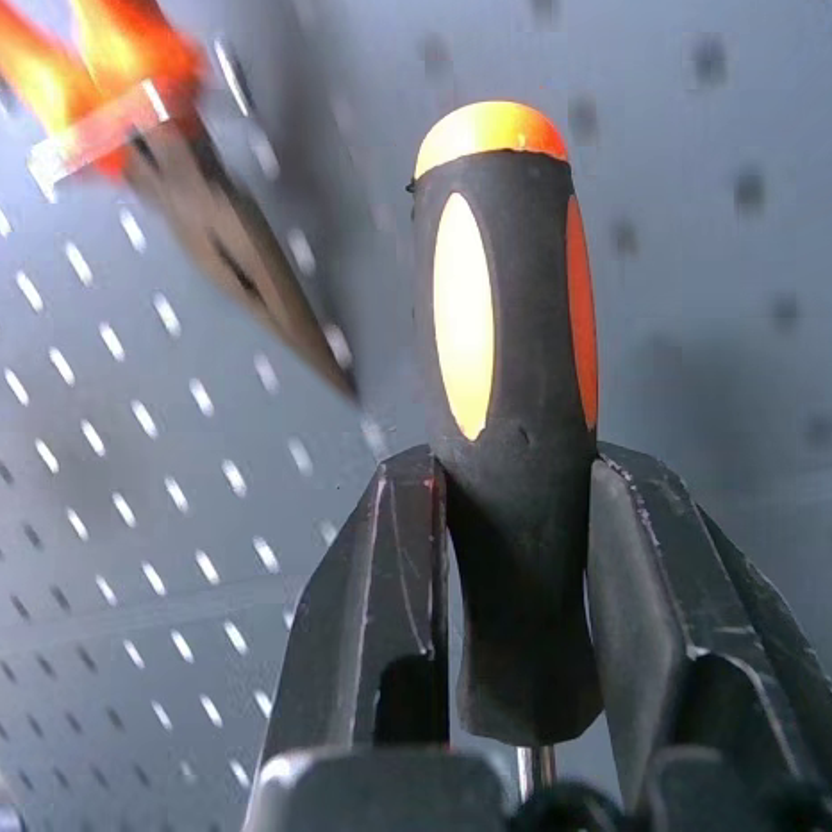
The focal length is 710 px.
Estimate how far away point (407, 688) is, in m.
0.06
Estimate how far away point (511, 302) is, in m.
0.09
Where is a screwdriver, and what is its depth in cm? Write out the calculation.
Location: (502, 315)
Endpoints: (487, 102), (541, 773)
Size in pixels = sqrt((541 - 487)**2 + (773 - 102)**2) = 673 px
Actual size ~ 8.8 cm
Depth = focal length * actual size / size in pixels = 710 * 8.8 / 673 = 9.3 cm
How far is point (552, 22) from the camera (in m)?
0.14
